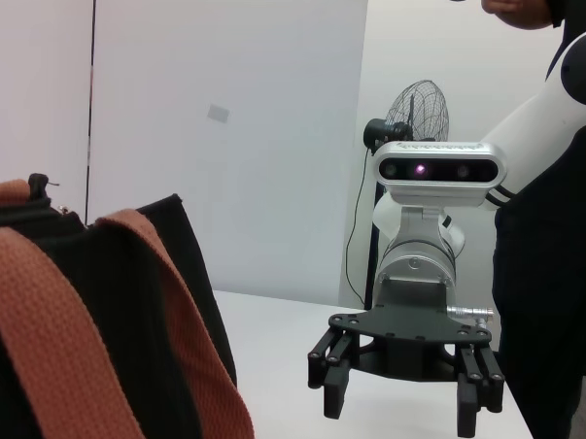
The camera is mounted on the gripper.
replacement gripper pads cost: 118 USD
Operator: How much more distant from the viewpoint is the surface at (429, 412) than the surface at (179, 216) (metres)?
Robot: 0.345 m.
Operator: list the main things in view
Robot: robot arm with gripper and camera, fan, black bag with orange-brown straps, person
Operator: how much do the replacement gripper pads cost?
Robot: 118 USD
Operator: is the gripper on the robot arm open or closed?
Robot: open
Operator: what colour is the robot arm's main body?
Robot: The arm's body is white.
